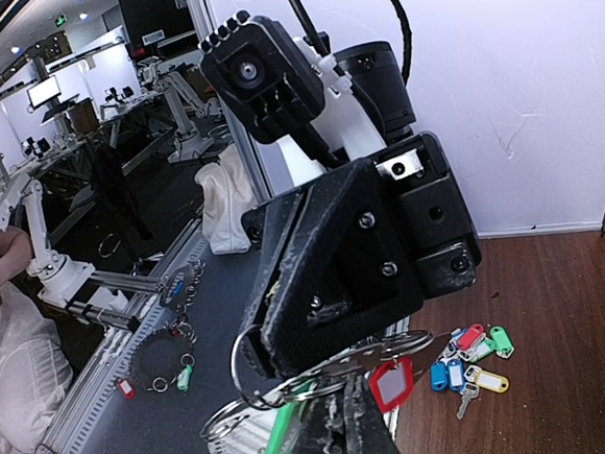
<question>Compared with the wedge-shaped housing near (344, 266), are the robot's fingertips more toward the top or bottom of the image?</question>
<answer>bottom</answer>
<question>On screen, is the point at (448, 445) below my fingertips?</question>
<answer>yes</answer>
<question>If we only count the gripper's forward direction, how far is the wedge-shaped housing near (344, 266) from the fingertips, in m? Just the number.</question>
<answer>0.052</answer>
